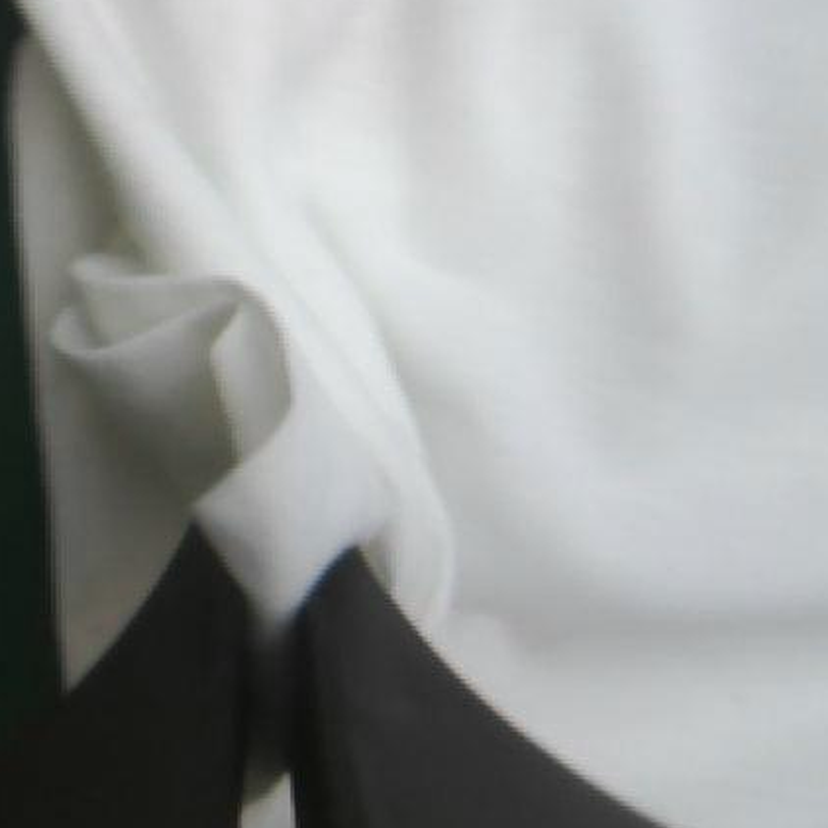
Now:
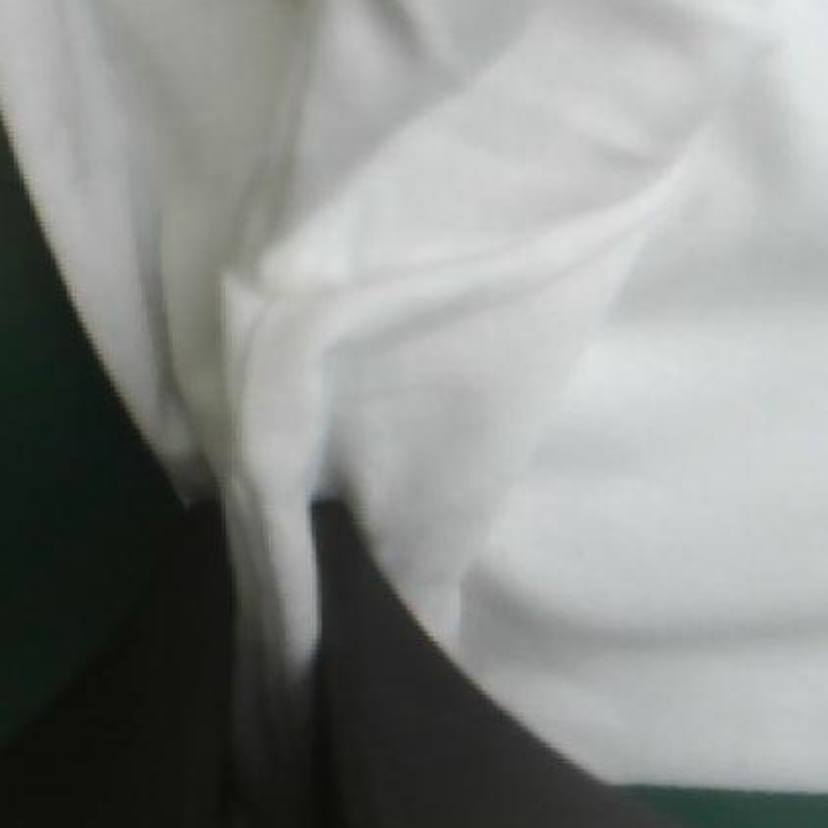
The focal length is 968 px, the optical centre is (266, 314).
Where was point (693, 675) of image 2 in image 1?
out of view
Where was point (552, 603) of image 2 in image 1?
out of view
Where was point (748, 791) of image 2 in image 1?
out of view
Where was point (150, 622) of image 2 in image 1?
on the gripper
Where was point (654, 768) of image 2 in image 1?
out of view
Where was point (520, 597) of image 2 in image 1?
out of view
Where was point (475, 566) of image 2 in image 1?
out of view
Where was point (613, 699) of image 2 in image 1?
out of view
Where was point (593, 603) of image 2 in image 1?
out of view
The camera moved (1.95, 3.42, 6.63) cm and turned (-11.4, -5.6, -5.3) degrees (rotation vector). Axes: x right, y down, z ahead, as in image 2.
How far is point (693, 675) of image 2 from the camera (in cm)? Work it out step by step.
In image 1: out of view, so can't triangulate
Depth by eye ~ 11.7 cm
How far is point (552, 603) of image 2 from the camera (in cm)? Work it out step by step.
In image 1: out of view, so can't triangulate
Depth by eye ~ 11.0 cm
